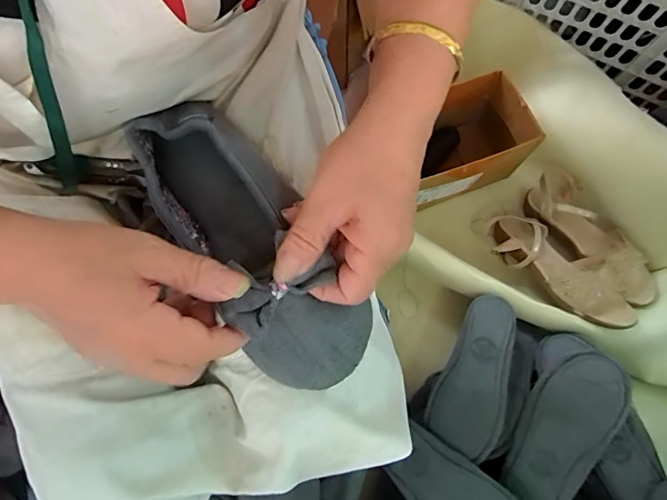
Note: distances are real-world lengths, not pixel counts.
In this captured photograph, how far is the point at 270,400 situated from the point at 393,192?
0.173 meters

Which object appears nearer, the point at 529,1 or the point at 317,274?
the point at 317,274

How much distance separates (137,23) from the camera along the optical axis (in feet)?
0.652

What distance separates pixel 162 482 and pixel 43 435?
3.48 inches

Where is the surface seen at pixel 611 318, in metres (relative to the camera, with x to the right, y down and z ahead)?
(0.401, 0.097, 0.645)

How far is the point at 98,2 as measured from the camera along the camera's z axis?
0.607 ft

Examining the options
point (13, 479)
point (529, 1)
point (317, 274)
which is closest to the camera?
point (317, 274)

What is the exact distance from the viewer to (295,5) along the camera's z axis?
38.3 cm

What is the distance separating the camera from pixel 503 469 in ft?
1.989

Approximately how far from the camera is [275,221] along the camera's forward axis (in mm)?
305

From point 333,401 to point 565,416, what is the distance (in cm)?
41.4

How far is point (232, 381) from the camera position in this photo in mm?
343

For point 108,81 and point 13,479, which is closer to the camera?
point 108,81

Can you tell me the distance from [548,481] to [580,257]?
1.134 feet

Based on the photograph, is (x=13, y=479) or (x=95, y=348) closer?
(x=95, y=348)

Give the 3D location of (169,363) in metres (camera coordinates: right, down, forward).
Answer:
(-0.090, 0.061, 0.244)

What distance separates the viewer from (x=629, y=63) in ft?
2.364

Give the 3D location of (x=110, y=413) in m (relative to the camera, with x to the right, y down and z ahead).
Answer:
(-0.155, 0.113, 0.313)

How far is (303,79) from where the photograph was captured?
0.376 meters

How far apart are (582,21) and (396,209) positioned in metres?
0.677

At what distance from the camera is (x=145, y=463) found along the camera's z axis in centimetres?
31.8

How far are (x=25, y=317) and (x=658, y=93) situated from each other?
0.948 metres

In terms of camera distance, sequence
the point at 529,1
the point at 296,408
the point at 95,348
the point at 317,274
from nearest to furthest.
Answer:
1. the point at 95,348
2. the point at 317,274
3. the point at 296,408
4. the point at 529,1
